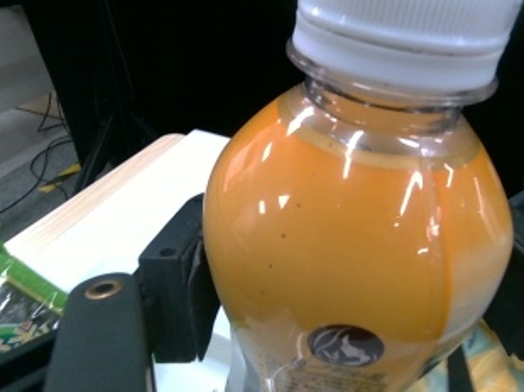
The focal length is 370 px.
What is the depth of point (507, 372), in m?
0.303
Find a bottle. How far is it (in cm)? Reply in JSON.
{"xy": [359, 223], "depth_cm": 5.7}
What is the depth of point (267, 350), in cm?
7.1
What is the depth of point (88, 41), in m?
1.189
